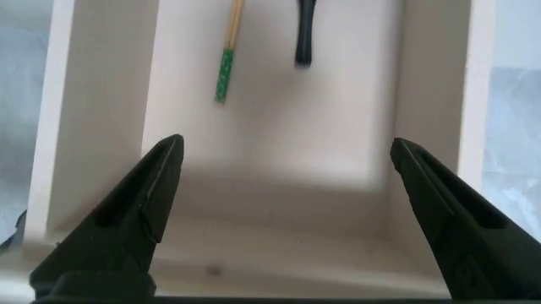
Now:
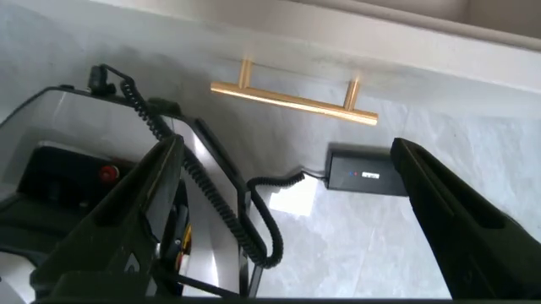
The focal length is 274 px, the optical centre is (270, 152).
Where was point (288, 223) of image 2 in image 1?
out of view
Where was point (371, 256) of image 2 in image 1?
out of view
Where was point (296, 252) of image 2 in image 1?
out of view
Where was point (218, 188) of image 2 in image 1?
out of view
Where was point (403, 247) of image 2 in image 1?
out of view
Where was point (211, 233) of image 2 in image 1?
out of view
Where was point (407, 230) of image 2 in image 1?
out of view
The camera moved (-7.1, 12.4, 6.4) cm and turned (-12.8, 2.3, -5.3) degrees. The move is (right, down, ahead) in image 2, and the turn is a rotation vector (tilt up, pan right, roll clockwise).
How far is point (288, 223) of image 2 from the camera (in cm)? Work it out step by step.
In image 1: out of view, so can't triangulate
Estimated depth ≈ 72.7 cm
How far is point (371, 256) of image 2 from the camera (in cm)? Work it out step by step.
In image 1: out of view, so can't triangulate
Estimated depth ≈ 73.6 cm
